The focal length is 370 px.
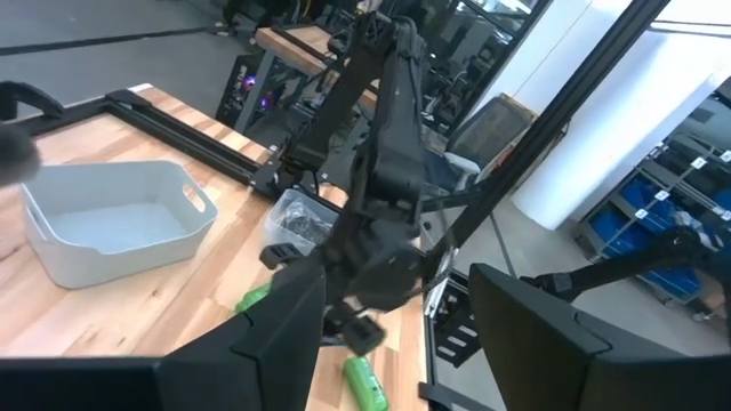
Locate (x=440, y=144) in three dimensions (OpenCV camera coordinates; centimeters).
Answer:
(53.2, -47.6, 272.1)

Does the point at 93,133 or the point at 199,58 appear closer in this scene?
the point at 93,133

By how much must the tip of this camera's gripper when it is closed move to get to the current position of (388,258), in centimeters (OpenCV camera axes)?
(0.9, 2.6, 22.8)

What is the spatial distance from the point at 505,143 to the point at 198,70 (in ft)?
8.489

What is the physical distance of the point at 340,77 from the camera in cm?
57.7

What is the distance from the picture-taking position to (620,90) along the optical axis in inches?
148.65

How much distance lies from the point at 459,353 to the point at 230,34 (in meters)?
4.442

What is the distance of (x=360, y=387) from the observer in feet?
1.652

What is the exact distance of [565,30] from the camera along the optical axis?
3.774m

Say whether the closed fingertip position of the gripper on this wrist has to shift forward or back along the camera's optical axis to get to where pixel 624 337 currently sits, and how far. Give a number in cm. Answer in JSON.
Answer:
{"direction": "back", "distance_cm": 4.7}

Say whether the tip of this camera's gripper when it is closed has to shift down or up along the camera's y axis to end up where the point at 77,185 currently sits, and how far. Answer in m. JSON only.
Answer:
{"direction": "up", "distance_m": 0.050}

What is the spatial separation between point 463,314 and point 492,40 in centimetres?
402.8

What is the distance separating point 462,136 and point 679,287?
3668 millimetres

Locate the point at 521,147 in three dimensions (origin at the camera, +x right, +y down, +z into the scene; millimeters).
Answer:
(277, -111, 667)

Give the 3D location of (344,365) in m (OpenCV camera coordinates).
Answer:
(-0.034, 0.225, 0.529)

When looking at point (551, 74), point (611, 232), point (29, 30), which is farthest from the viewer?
point (611, 232)

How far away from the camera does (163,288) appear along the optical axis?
489 millimetres

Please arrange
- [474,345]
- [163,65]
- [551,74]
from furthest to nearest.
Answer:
1. [551,74]
2. [163,65]
3. [474,345]

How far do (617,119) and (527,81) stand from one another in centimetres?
100.2

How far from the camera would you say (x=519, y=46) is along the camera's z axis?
396.5cm

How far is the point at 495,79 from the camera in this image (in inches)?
162.97

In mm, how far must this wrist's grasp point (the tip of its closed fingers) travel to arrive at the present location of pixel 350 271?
248

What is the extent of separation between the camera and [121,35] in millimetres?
2924

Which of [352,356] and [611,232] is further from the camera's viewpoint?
[611,232]

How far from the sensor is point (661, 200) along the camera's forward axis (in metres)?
4.099

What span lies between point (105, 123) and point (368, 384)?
652mm

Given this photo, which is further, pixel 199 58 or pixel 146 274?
pixel 199 58
